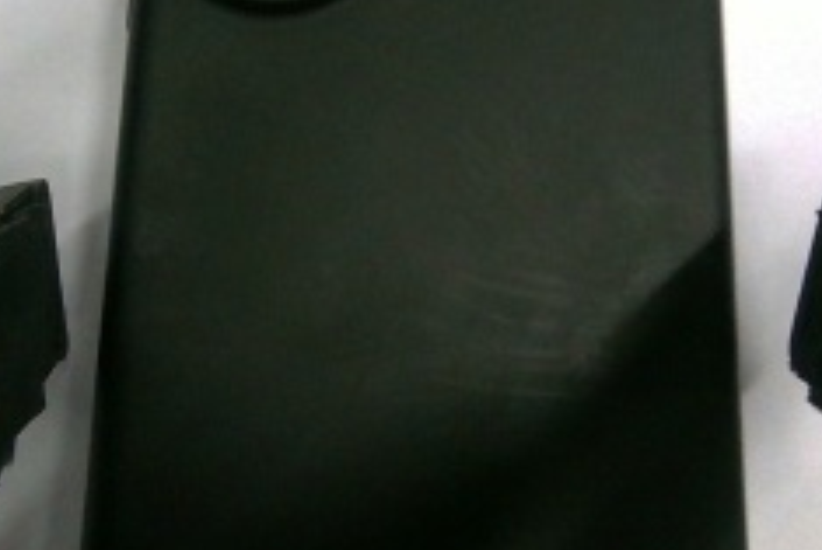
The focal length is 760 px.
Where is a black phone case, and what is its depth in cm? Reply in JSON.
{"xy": [414, 408], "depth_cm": 8.2}
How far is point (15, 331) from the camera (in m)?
0.075
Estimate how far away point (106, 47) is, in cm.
10.2
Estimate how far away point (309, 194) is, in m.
0.084
